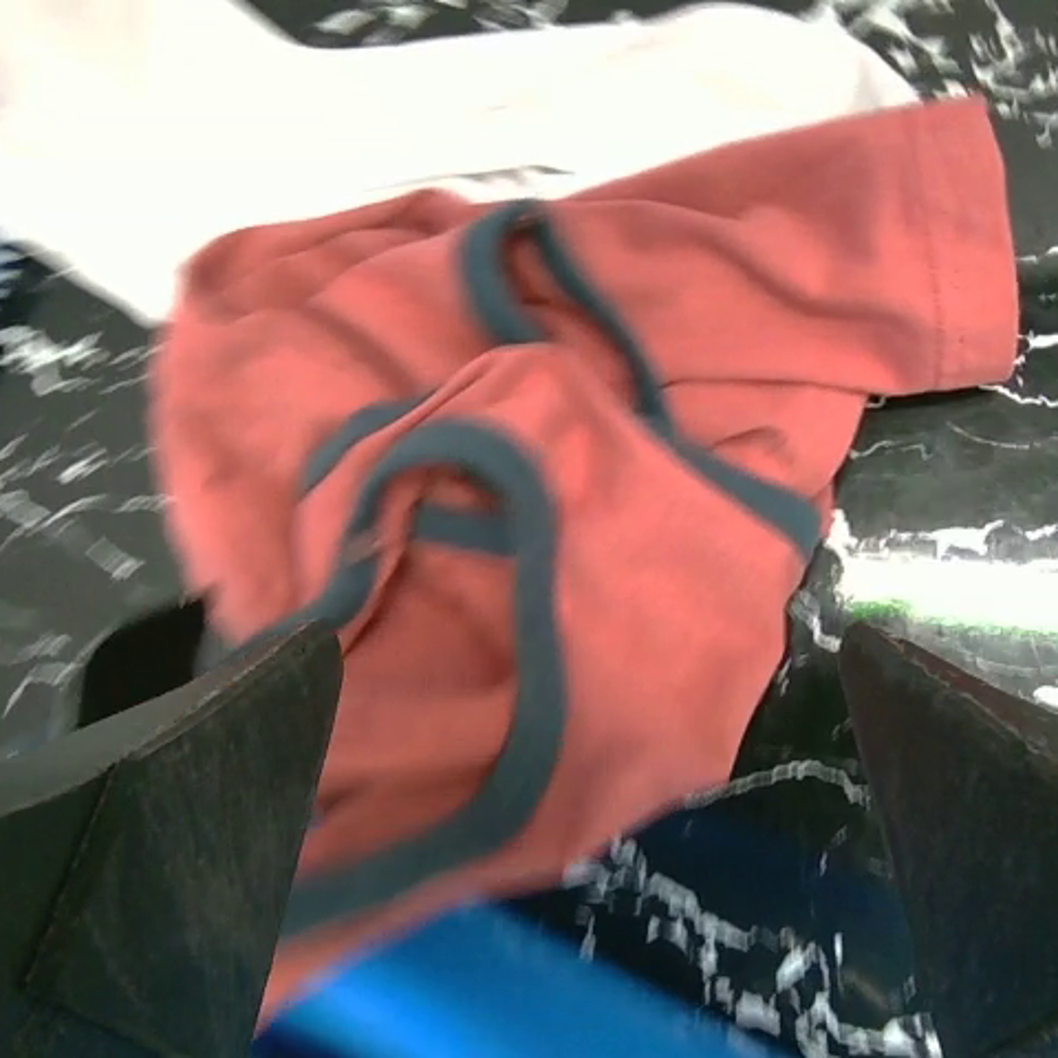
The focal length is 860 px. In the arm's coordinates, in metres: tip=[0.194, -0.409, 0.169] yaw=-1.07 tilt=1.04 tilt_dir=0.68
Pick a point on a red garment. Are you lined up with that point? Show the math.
Red garment: pixel (585, 574)
Going straight down, the gripper lands at: (705, 655)
Error right in the picture ≈ -0.031 m
Error up in the picture ≈ 0.023 m
Picture right, in the arm's axes = (cos(yaw), sin(yaw)) = (cos(-1.07), sin(-1.07)) = (0.480, -0.877)
Picture up, in the arm's axes = (-sin(yaw), cos(yaw)) = (0.877, 0.480)
Move = error right * picture right + error up * picture up = -0.031 * (0.480, -0.877) + 0.023 * (0.877, 0.480) = (0.005, 0.038) m
Goal = tip + move = (0.194, -0.409) + (0.005, 0.038) = (0.199, -0.371) m
Length of the move = sqrt(0.005^2 + 0.038^2) = 0.038 m
Lined up (within 0.02 m)? 0.038 >= 0.02, so no
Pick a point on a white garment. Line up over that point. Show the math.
White garment: pixel (117, 131)
Going straight down, the gripper lands at: (705, 655)
Error right in the picture ≈ -0.222 m
Error up in the picture ≈ 0.196 m
Picture right, in the arm's axes = (cos(yaw), sin(yaw)) = (cos(-1.07), sin(-1.07)) = (0.480, -0.877)
Picture up, in the arm's axes = (-sin(yaw), cos(yaw)) = (0.877, 0.480)
Move = error right * picture right + error up * picture up = -0.222 * (0.480, -0.877) + 0.196 * (0.877, 0.480) = (0.065, 0.289) m
Goal = tip + move = (0.194, -0.409) + (0.065, 0.289) = (0.259, -0.120) m
Length of the move = sqrt(0.065^2 + 0.289^2) = 0.296 m
Lined up before the move (within 0.02 m)? 0.296 >= 0.02, so no
